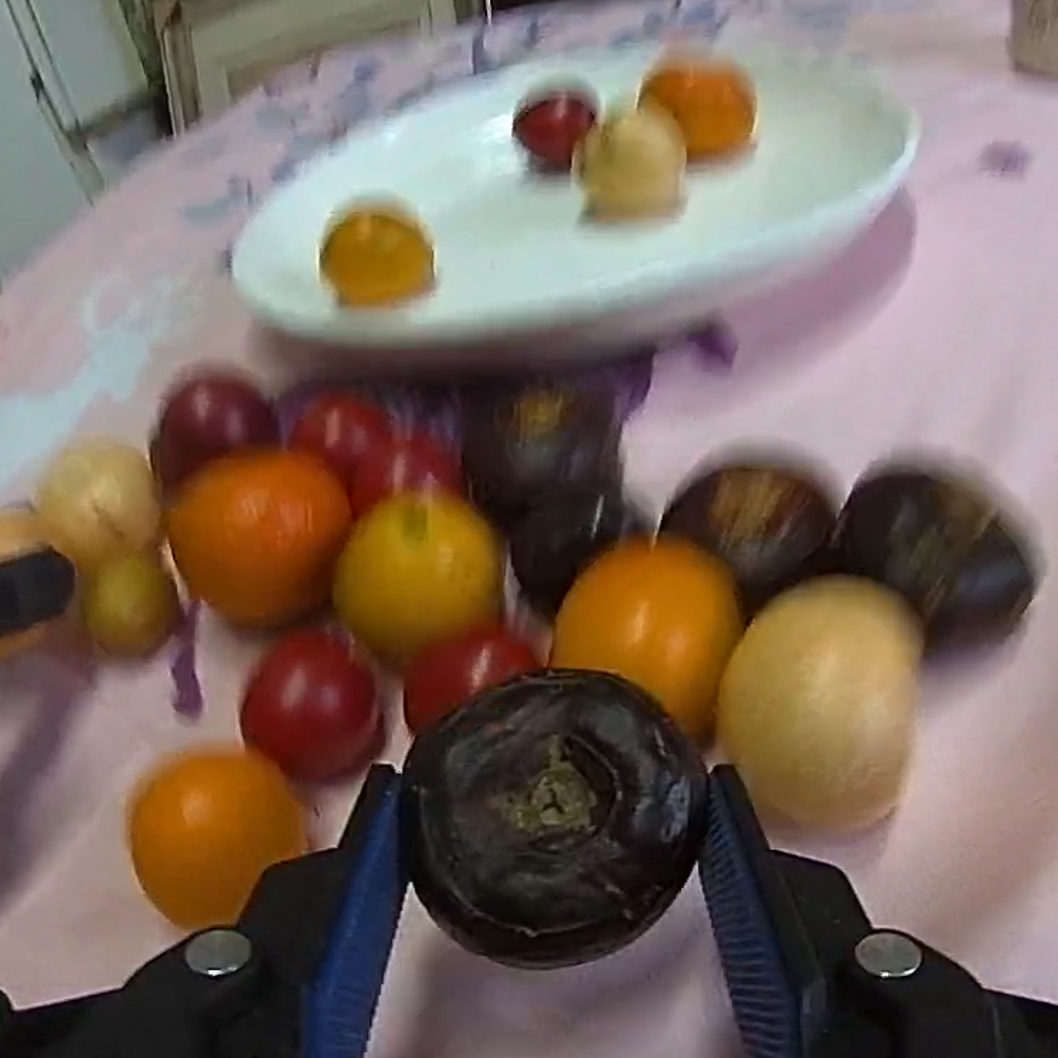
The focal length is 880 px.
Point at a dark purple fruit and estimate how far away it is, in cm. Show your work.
Location: (553, 836)
Edges: (558, 669), (558, 968)
Apparent size = 968 - 669 = 299 px
Actual size: about 4.1 cm
Distance from the camera = focal length * actual size / apparent size = 880 * 4.1 / 299 = 12.1 cm
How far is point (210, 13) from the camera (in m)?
1.183
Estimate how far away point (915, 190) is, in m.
0.295
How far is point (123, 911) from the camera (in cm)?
16.4
